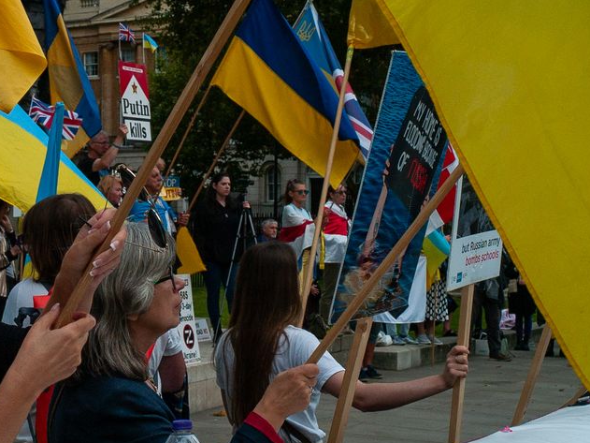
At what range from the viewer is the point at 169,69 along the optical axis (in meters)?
48.9

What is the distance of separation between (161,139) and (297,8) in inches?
981

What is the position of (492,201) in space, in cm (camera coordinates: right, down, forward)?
(48, -5, 333)

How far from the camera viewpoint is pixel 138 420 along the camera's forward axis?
3.05 metres

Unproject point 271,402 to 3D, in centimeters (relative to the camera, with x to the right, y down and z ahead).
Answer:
(-6, 41, 310)

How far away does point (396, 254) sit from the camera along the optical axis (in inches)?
147

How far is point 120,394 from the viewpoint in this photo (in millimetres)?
3073

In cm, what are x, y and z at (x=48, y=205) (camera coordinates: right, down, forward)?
(-87, -5, 461)

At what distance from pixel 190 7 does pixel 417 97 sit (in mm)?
24731

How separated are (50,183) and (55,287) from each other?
9.51 feet

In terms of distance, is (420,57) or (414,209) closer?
(420,57)

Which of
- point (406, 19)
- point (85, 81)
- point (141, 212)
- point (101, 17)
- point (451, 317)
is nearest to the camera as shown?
point (406, 19)

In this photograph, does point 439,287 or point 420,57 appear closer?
point 420,57

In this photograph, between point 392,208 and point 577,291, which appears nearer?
point 577,291

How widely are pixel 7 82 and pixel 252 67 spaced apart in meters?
5.23

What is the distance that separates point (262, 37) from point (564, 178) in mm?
7240

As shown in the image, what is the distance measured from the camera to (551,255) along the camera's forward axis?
11.2 ft

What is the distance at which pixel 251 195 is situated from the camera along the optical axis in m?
67.4

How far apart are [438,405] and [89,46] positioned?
52.5 metres

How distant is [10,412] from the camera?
2274mm

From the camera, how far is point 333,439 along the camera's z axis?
154 inches

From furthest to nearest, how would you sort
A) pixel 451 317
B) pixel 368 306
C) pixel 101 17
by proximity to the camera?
pixel 101 17 > pixel 451 317 > pixel 368 306

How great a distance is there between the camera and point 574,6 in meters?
3.48
